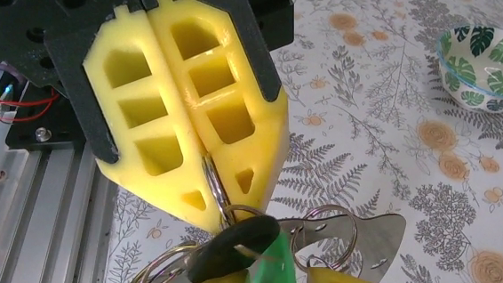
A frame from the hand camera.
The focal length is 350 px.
Input: Tell me how far into the scene the patterned bowl sits, measured from the camera.
Options: 1457 millimetres | 2759 millimetres | 406 millimetres | 769 millimetres
Output: 406 millimetres
Input: Give me the longest visible dimension of the black key near column 218, row 260.
Options: 25 millimetres | 36 millimetres
Output: 25 millimetres
